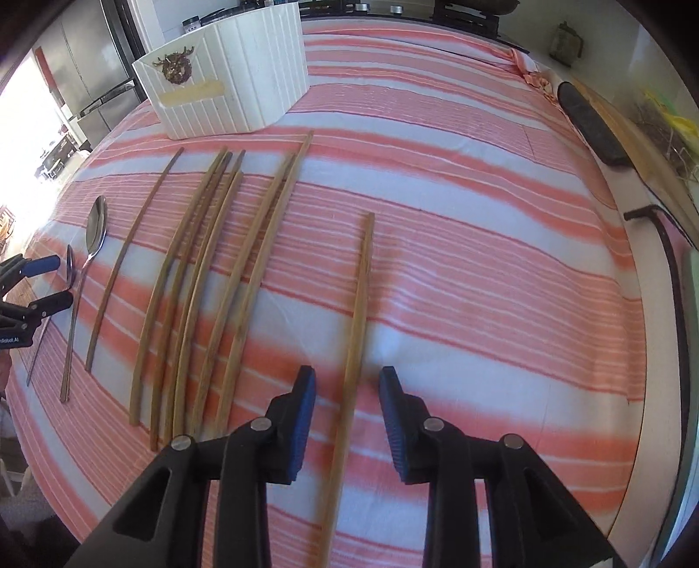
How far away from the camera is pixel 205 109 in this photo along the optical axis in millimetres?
186

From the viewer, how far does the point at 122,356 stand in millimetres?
131

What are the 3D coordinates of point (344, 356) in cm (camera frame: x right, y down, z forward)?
(0.0, 2.7, 12.9)

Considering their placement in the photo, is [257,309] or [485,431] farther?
[257,309]

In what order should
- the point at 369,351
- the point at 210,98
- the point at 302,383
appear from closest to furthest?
the point at 302,383 → the point at 369,351 → the point at 210,98

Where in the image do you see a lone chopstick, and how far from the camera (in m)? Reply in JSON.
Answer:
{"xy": [355, 314], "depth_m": 0.137}

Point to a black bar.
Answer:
[590,126]

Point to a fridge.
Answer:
[91, 65]

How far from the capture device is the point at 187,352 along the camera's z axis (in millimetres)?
131

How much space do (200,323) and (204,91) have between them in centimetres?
21.4

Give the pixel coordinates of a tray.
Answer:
(647,143)

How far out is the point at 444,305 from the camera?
136 millimetres

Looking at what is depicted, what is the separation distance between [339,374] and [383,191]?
12.0 cm

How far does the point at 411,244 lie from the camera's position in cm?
15.1

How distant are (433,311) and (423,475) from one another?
0.09 metres

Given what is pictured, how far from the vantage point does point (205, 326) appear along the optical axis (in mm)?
138

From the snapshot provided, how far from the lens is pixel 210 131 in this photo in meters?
0.21

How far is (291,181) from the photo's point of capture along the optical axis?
17.4 centimetres

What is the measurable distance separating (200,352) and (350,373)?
8.4cm

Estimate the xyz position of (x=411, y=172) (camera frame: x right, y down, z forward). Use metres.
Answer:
(0.048, -0.094, 0.174)

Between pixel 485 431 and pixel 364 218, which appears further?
pixel 364 218
